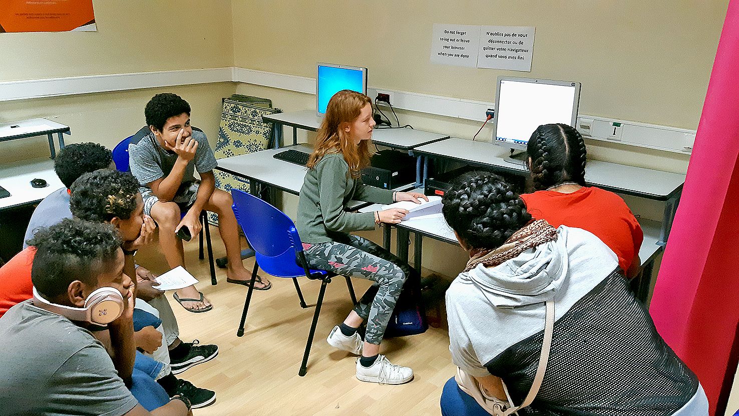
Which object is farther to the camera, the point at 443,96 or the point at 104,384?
the point at 443,96

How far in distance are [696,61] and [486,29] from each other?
99cm

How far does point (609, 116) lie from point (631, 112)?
0.33 feet

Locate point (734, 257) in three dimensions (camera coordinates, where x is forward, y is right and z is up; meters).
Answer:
(1.32, 0.88, -0.12)

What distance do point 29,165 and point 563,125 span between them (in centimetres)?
293

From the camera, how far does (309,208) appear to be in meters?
2.38

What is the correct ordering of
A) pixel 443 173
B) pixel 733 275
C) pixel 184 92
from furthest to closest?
1. pixel 184 92
2. pixel 443 173
3. pixel 733 275

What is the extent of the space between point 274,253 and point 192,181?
0.99 m

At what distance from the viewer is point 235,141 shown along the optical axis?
4.03 metres

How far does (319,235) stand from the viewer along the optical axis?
93.0 inches

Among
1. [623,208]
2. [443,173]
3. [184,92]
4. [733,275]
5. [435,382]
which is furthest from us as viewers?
[184,92]

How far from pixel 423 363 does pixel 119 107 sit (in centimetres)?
264

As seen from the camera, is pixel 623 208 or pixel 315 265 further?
pixel 315 265

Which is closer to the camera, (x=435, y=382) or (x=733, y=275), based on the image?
(x=733, y=275)

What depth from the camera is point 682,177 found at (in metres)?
2.35

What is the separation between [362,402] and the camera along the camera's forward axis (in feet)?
7.22

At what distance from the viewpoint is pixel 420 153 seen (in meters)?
2.78

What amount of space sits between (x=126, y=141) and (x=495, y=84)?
2147mm

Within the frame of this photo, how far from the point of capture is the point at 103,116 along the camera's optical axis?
3607mm

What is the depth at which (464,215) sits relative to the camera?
49.1 inches

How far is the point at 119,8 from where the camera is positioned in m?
3.52

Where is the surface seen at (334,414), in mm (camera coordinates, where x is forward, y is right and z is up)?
(2133, -135, -801)

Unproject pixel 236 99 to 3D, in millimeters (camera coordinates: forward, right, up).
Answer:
(4113, -997, 813)
